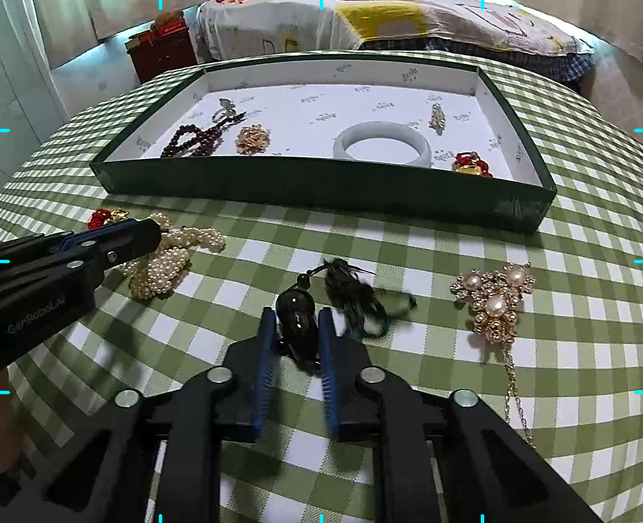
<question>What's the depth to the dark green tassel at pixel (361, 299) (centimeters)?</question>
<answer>13.0 centimetres</answer>
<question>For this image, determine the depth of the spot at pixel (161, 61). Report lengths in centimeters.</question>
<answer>152.7 centimetres</answer>
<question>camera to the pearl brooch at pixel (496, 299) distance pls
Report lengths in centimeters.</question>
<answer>11.3 centimetres</answer>
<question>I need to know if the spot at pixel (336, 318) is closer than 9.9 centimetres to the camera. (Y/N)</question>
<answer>N</answer>
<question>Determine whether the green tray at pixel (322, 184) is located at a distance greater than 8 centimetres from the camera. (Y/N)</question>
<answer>Y</answer>
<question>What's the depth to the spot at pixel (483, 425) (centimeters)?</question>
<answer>5.6 centimetres</answer>
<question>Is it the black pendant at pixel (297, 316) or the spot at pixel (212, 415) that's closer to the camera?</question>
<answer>The spot at pixel (212, 415)</answer>
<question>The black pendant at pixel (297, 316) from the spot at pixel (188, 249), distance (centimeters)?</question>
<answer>8.8 centimetres</answer>
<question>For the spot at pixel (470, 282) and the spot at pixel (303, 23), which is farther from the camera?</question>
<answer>The spot at pixel (303, 23)</answer>
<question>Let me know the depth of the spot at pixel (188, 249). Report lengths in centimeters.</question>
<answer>16.6 centimetres</answer>
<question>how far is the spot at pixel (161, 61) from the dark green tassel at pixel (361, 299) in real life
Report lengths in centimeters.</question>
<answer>225.6 centimetres</answer>
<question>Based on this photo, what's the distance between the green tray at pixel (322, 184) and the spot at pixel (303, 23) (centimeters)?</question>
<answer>61.8 centimetres</answer>
